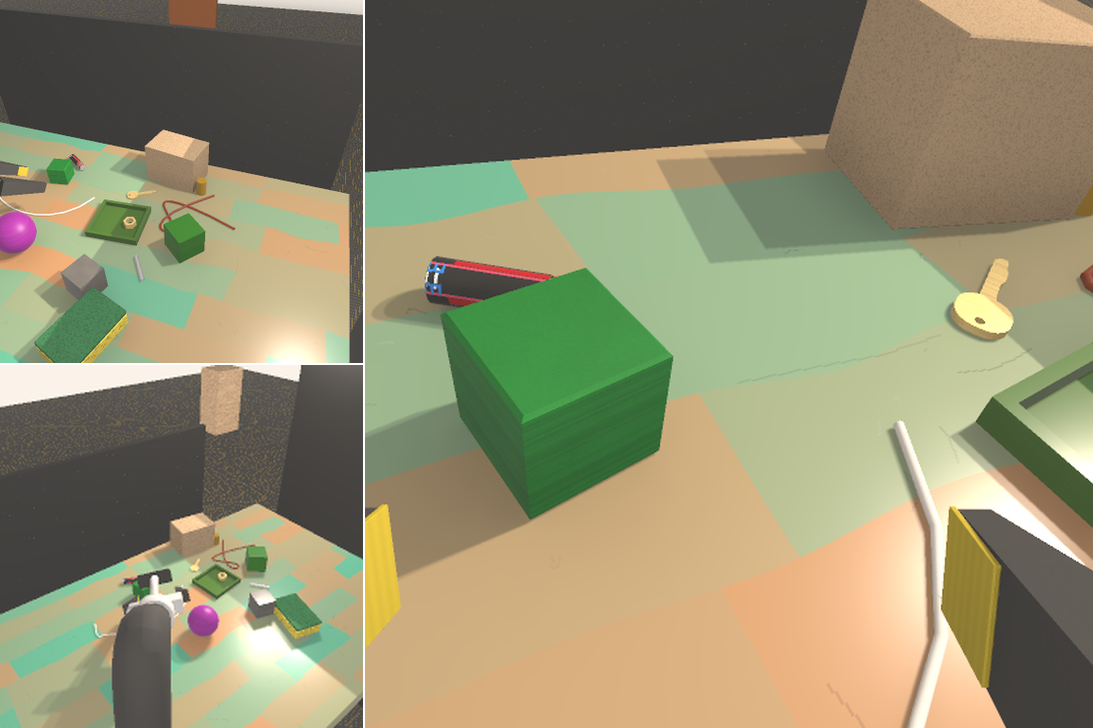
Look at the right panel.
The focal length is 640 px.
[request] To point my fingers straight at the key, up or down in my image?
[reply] up
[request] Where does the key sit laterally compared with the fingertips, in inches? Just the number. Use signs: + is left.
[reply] -4.1
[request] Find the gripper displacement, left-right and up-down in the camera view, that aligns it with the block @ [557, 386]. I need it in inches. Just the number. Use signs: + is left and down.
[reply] 1.0, -0.7
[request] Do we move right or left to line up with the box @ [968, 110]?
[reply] right
